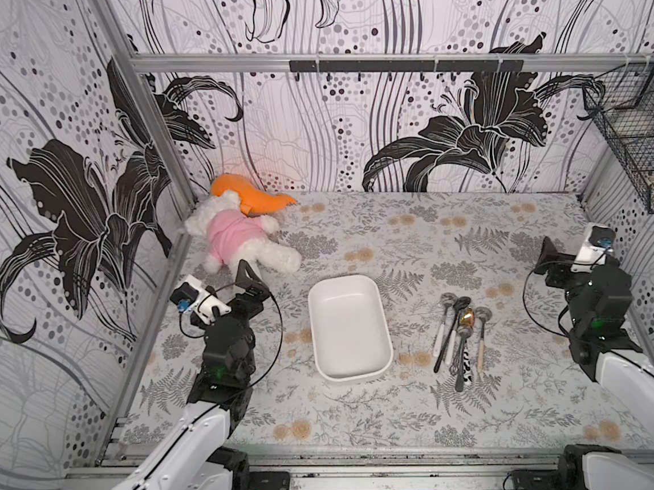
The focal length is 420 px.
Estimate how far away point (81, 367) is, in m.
0.823
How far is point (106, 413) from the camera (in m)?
0.898
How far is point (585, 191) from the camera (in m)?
1.244
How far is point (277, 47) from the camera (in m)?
0.931
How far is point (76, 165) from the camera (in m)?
0.789
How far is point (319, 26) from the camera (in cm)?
89.6
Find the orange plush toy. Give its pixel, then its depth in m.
(252, 199), 1.174 m
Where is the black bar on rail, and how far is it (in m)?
(313, 65), 0.927 m
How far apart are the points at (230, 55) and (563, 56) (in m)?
0.758
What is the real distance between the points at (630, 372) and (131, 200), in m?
1.037
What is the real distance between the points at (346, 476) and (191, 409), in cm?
35.6
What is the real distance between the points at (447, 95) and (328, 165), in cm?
38.1
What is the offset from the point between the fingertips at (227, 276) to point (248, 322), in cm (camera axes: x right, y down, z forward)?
5.6, 7.8, -5.7
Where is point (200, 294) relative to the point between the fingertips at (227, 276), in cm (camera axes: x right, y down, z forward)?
-0.4, 1.8, -12.1
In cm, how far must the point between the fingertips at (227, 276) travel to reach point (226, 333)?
20.9
